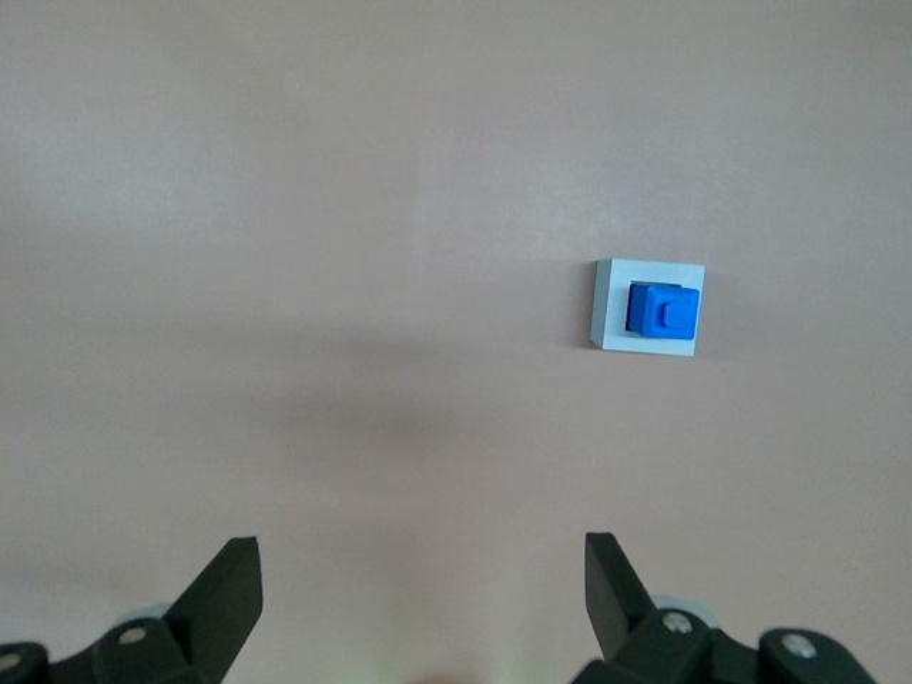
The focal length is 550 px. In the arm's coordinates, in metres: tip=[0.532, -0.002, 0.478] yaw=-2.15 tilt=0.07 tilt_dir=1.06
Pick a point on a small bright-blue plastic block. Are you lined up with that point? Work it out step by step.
Small bright-blue plastic block: at (663, 309)
Going straight down, the gripper lands at: (486, 332)
Gap right in the image ~ 0.168 m
Gap up in the image ~ 0.032 m
Image right, in the arm's axes = (cos(yaw), sin(yaw)) = (cos(-2.15), sin(-2.15)) = (-0.547, -0.837)
Image up, in the arm's axes = (-sin(yaw), cos(yaw)) = (0.837, -0.547)
Move = gap right * image right + gap up * image up = 0.168 * (-0.547, -0.837) + 0.032 * (0.837, -0.547) = (-0.065, -0.158) m
Target = tip + move = (0.532, -0.002) + (-0.065, -0.158) = (0.467, -0.160) m
Distance to move = sqrt((-0.065)**2 + (-0.158)**2) = 0.171 m
Lined up (within 0.02 m)? 0.171 >= 0.02, so no
